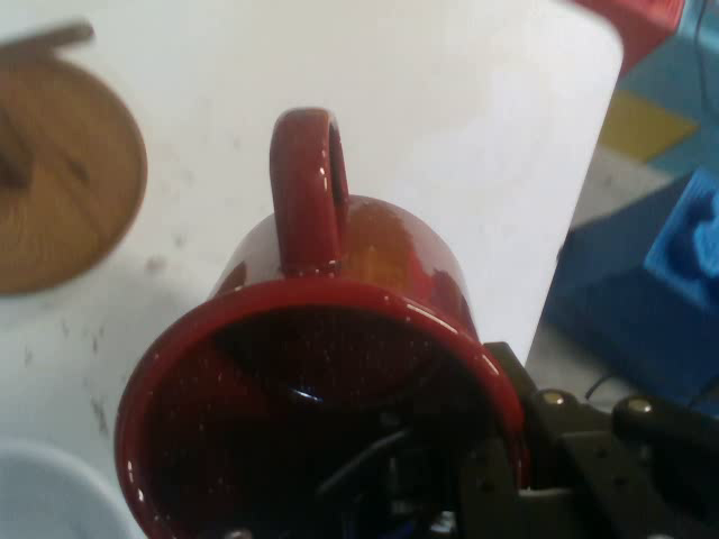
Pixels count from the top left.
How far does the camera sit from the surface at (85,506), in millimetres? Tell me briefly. 320 mm, roughly.
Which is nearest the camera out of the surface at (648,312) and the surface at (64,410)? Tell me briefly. The surface at (64,410), by the look of it.
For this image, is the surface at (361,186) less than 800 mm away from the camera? Yes.
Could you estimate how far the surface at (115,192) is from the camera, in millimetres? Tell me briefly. Maybe 396 mm.
